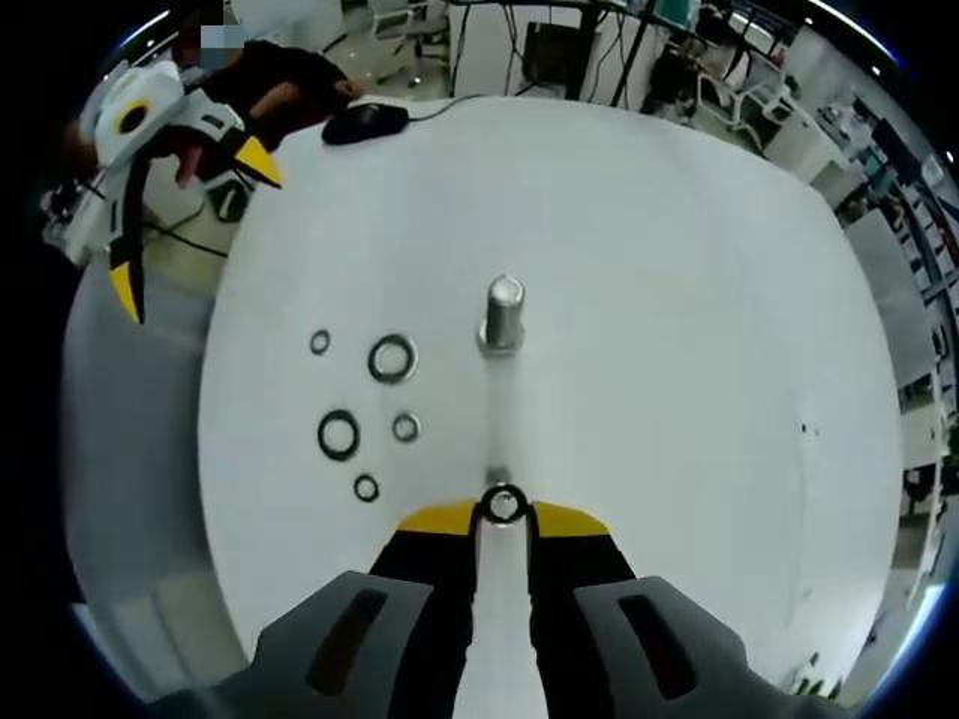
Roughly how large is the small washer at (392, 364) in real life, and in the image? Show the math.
True span ≈ 3.4 cm
Edges: (392, 334), (392, 384)
Span in the image = 384 - 334 = 50 px
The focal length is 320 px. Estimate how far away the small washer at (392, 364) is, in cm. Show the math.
Depth = focal length × true span / span in the image = 320 × 3.4 / 50 = 21.8 cm
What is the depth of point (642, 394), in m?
0.207
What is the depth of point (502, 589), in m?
0.168
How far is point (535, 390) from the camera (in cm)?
20.6
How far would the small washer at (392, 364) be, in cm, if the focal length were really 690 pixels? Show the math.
Depth = focal length × true span / span in the image = 690 × 3.4 / 50 = 46.9 cm
